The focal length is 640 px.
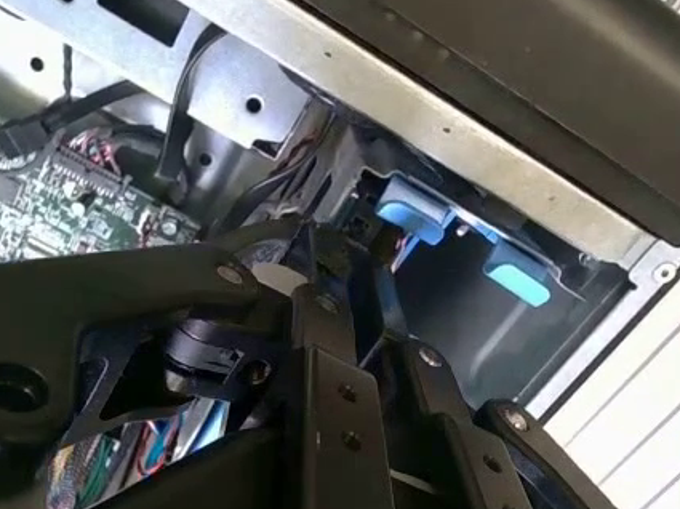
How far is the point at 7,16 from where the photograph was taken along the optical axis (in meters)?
0.269

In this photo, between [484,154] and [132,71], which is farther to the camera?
[132,71]

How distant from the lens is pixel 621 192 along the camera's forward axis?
0.138 m

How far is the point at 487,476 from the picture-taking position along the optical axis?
87mm

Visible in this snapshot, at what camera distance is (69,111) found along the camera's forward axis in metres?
0.255

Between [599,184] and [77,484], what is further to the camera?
[77,484]

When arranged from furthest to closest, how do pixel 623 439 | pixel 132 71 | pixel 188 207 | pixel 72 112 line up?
1. pixel 623 439
2. pixel 188 207
3. pixel 72 112
4. pixel 132 71

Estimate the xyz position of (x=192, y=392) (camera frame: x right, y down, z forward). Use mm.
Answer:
(-25, 23, 103)

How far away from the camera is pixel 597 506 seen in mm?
100

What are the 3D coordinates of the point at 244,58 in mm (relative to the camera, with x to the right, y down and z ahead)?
(-29, -58, 191)

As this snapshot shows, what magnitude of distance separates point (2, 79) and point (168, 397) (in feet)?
0.778

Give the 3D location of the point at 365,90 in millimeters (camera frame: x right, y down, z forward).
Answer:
(5, -32, 128)

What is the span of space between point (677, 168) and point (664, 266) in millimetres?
23

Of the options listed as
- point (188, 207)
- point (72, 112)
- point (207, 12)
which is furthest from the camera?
point (188, 207)

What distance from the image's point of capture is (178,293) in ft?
0.316

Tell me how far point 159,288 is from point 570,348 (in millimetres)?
108

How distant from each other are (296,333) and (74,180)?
8.46 inches

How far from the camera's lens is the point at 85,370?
8.6cm

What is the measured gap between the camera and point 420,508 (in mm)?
85

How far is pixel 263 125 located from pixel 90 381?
5.03 inches

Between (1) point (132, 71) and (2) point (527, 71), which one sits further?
(1) point (132, 71)

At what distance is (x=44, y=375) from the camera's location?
6.9 cm

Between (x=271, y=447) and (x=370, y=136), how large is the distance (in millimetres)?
97
